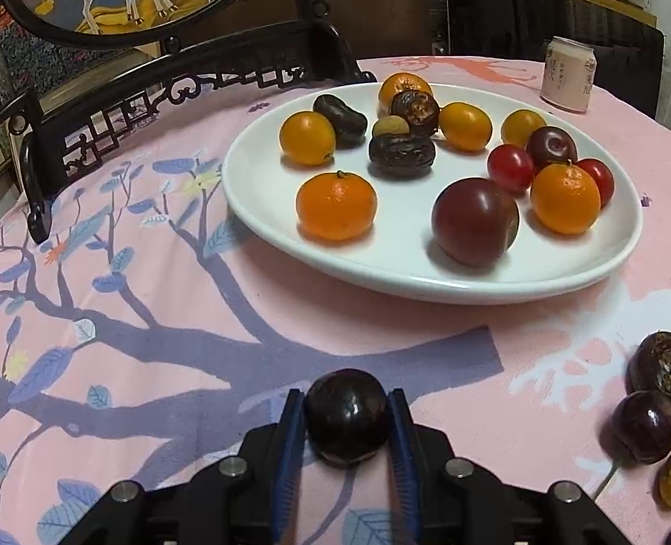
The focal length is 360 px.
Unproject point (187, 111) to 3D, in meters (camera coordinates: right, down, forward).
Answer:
(-0.188, -0.208, 0.402)

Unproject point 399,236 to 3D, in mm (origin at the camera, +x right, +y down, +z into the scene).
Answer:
(32, -18, 181)

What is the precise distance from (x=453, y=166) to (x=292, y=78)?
270mm

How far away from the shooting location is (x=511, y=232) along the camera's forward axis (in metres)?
0.14

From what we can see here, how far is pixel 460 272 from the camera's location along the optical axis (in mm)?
158

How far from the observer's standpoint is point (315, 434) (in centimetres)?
10.6

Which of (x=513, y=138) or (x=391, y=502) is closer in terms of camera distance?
(x=391, y=502)

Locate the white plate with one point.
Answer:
(402, 275)

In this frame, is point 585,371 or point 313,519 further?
point 585,371

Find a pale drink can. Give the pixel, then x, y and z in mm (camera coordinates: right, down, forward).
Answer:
[569, 83], at (273, -233, 321)

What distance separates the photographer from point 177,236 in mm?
212

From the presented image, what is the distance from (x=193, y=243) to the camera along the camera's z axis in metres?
0.20

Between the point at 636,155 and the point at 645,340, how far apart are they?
0.27 m

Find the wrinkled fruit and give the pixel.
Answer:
(668,369)

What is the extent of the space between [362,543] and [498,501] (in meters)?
0.06

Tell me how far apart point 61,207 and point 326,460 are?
34.7 cm

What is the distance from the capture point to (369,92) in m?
0.29

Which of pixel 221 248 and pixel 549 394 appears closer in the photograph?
pixel 549 394

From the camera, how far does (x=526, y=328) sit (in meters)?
0.14

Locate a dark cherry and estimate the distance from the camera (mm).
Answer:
(347, 416), 103 mm

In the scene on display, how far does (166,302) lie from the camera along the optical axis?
0.17m
